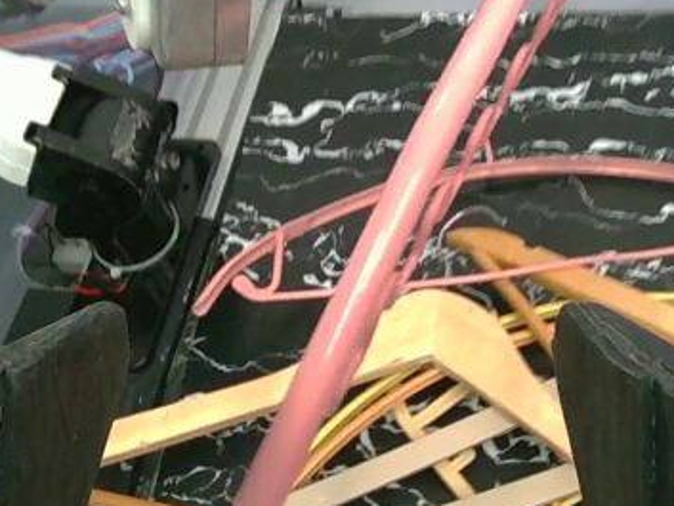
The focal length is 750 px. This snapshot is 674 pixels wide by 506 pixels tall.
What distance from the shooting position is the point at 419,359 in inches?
16.85

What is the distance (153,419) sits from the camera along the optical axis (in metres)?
0.426

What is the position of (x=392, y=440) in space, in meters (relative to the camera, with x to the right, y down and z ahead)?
(0.034, 0.113, 0.459)

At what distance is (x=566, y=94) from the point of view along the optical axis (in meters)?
0.583

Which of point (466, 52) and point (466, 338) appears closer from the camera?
point (466, 52)

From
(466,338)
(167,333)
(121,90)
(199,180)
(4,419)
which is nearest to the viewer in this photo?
(4,419)

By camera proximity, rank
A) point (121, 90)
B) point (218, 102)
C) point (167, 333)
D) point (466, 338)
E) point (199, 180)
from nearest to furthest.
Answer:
point (466, 338) → point (121, 90) → point (167, 333) → point (199, 180) → point (218, 102)

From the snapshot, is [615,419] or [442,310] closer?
[615,419]

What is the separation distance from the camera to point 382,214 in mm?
184

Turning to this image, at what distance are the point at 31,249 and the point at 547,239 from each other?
385mm

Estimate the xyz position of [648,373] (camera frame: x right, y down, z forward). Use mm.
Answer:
(43, 17, 102)

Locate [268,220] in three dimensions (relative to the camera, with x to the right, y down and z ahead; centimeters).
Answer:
(-5.1, -2.5, 56.4)

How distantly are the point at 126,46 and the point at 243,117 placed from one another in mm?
147

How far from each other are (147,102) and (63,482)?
0.379 m

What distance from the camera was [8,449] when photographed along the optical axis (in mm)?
102

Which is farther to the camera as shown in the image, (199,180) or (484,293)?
(199,180)

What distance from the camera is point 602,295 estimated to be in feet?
1.422

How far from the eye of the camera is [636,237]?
1.656ft

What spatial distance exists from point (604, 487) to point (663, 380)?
31 mm

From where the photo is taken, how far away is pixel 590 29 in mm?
617

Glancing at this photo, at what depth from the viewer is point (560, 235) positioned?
51.6 cm

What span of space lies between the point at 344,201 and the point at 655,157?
233 millimetres

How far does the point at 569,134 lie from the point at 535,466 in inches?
10.10
